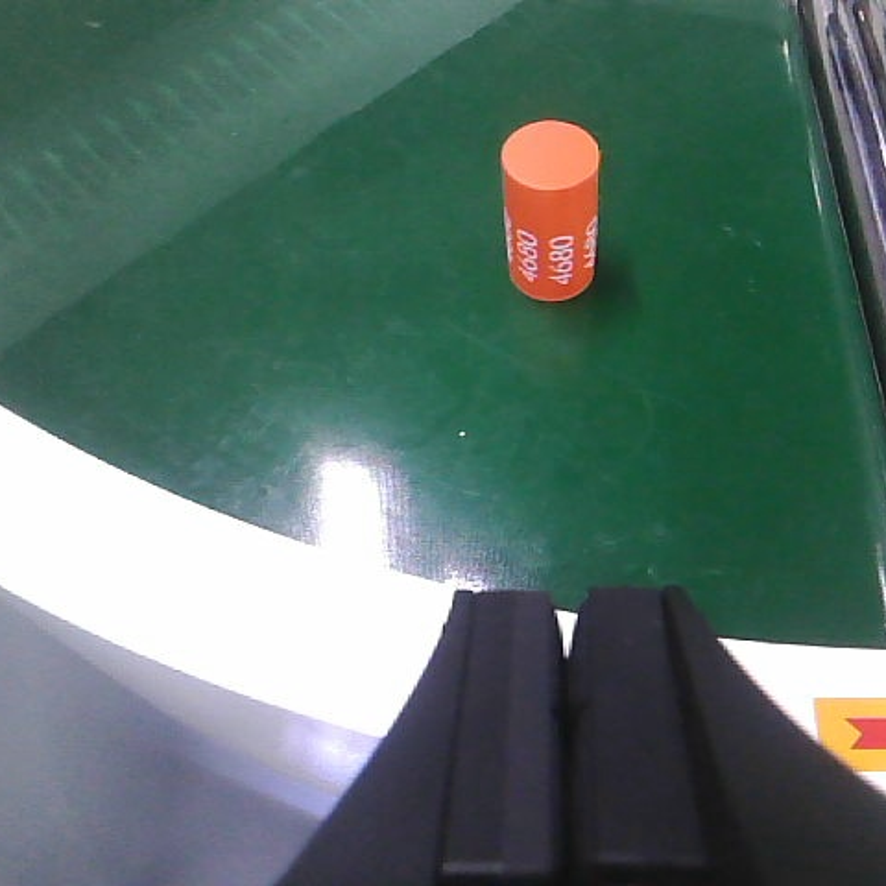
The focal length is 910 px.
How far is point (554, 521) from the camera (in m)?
0.398
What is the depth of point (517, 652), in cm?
9.3
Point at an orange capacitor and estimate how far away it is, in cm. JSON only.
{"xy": [550, 155], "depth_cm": 40.7}
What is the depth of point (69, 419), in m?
0.421
